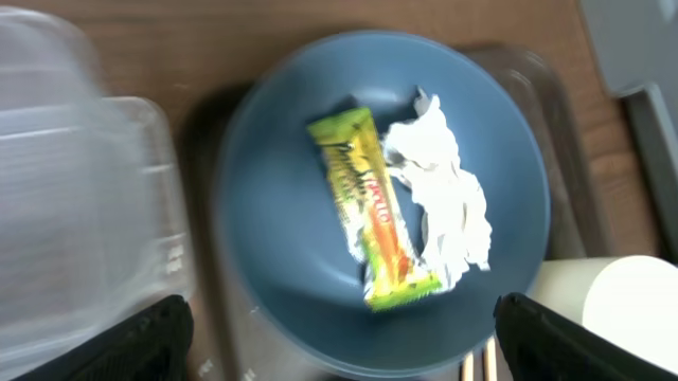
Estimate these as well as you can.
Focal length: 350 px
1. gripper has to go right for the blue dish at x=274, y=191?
no
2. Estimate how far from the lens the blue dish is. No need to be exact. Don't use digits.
twenty-two centimetres
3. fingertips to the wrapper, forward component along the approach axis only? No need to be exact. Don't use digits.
twelve centimetres
